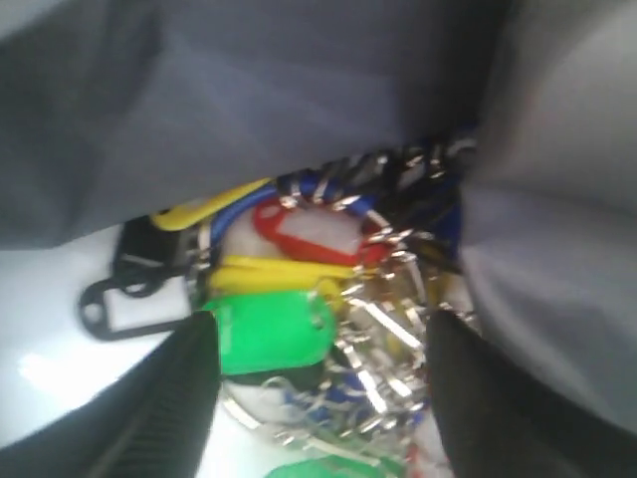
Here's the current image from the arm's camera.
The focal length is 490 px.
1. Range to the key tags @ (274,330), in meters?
0.155
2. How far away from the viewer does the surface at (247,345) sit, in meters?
0.156
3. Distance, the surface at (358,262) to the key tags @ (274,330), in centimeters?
3.5
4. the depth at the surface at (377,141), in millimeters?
130
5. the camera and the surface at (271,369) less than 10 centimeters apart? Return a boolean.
false
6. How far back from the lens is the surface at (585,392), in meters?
0.123
